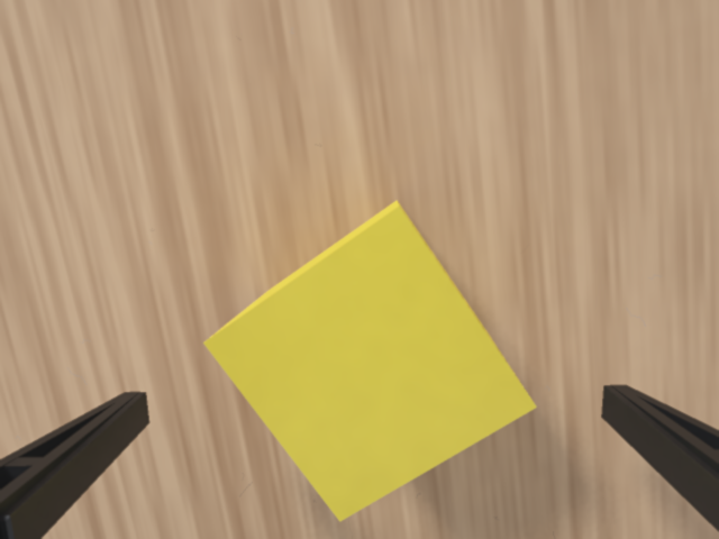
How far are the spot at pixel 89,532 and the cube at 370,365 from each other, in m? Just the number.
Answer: 0.135
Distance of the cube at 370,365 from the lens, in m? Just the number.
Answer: 0.089
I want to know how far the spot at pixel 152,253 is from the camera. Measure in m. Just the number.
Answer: 0.137
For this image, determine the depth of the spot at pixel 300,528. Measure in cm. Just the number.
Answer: 14.9
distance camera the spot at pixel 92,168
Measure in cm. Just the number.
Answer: 13.4
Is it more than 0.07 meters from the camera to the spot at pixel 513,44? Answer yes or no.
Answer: Yes.
